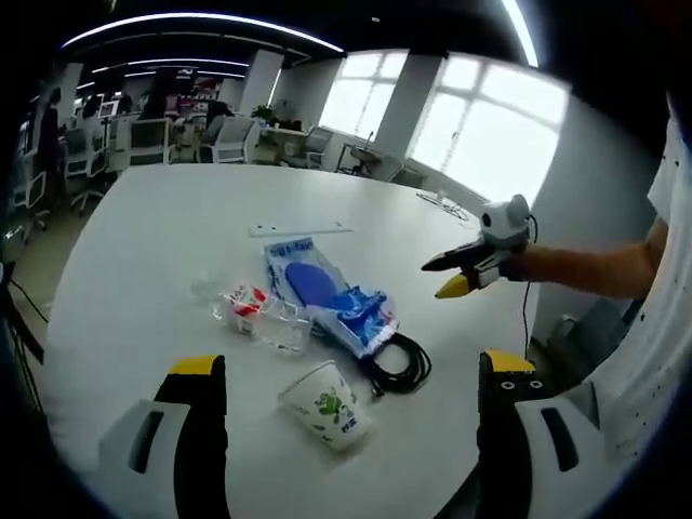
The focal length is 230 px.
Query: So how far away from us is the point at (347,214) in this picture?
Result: 29.0 inches from the camera.
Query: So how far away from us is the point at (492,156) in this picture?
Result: 78.0 inches from the camera.
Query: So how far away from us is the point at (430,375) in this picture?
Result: 11.9 inches from the camera.
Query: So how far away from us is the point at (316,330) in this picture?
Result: 11.7 inches from the camera.
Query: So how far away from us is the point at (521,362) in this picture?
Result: 3.2 inches from the camera.
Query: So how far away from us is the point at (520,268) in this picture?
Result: 10.9 inches from the camera.
